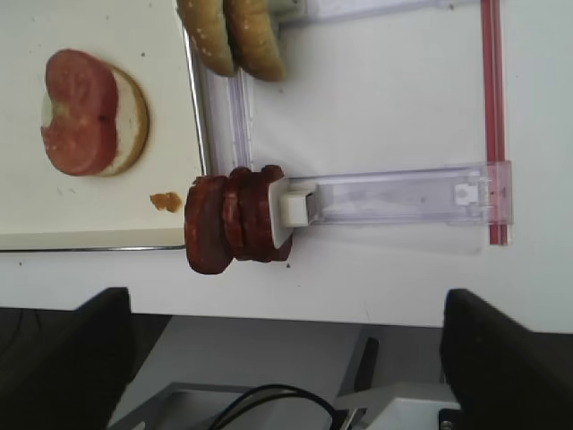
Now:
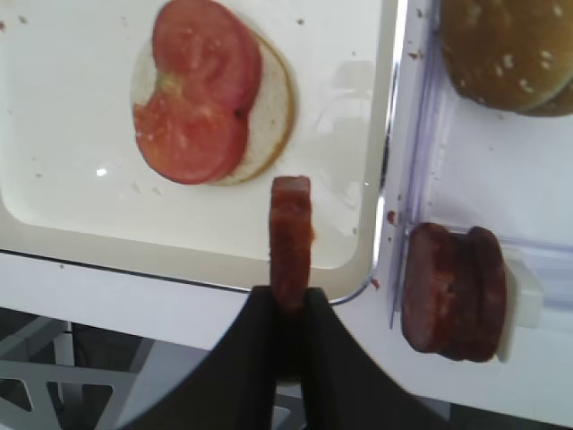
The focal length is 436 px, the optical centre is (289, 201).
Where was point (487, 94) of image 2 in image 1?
[210, 65]
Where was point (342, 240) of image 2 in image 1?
hidden
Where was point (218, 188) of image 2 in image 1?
[112, 181]
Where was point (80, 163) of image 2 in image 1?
[21, 182]
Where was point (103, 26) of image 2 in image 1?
[24, 82]
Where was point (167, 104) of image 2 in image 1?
[62, 123]
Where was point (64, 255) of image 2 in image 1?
[12, 249]
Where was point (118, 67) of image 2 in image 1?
[36, 108]
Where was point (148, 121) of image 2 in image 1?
[52, 137]
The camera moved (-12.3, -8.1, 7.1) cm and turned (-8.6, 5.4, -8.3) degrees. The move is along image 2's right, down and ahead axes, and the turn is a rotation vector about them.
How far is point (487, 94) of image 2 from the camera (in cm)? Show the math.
In image 1: (210, 65)
Lens distortion: small
Corrected for the turn = (210, 65) rotated by (8.6, -5.4, 8.3) degrees = (188, -29)
Shift in x = 188 - 487 = -299 px
Pixels from centre = 188 - 289 = -101 px
Depth = (focal length * move right - pixels from centre * move ahead) / shift = (436 * (-12.3) - (-101) * 7.1) / (-299) = (-5362.8 - (-717.1)) / (-299) = -4645.7 / (-299) = 15.5 cm
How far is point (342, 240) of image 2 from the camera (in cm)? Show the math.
In image 1: hidden, so can't triangulate
Depth by eye ~ 24.7 cm
